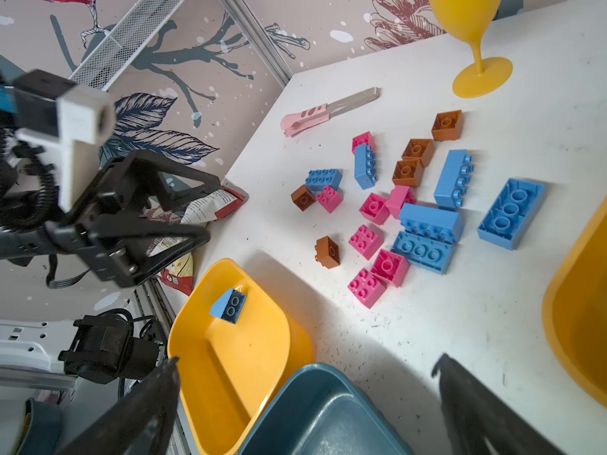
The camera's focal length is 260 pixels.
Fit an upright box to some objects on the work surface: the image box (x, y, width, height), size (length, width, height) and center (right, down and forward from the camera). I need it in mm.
- pink toy brick: [348, 268, 38, 41]; [32, 31, 23]; [79, 69, 318] mm
- pink toy brick: [371, 249, 39, 38]; [35, 35, 23]; [105, 46, 311] mm
- brown toy brick: [432, 110, 31, 31]; [36, 35, 23]; [203, -130, 356] mm
- brown toy brick: [392, 159, 32, 28]; [38, 34, 24]; [148, -68, 358] mm
- brown toy brick: [315, 236, 25, 32]; [31, 19, 31]; [37, 36, 374] mm
- brown toy brick: [402, 139, 33, 28]; [35, 32, 22]; [166, -99, 366] mm
- pink toy brick: [317, 186, 26, 27]; [32, 27, 23]; [45, -43, 432] mm

